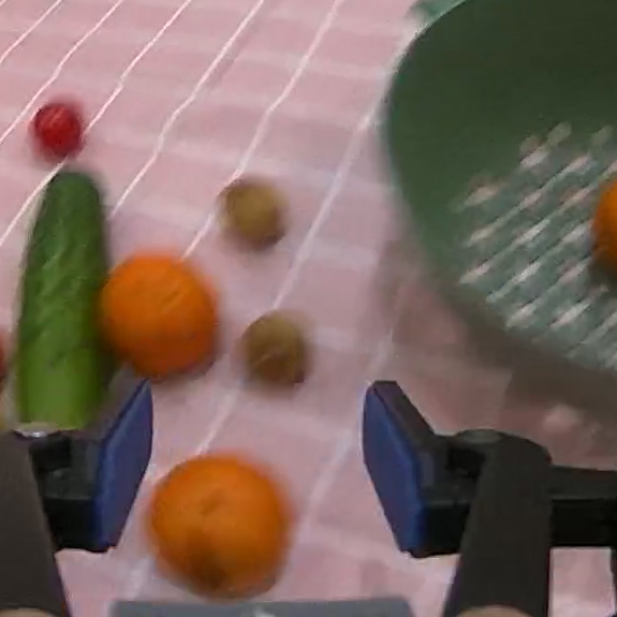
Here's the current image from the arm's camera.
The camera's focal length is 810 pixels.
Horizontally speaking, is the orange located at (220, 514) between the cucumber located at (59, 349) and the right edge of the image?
yes
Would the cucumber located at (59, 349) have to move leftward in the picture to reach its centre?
no
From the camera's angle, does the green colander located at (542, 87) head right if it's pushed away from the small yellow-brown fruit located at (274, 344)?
yes
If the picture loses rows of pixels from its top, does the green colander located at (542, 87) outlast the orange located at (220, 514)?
no
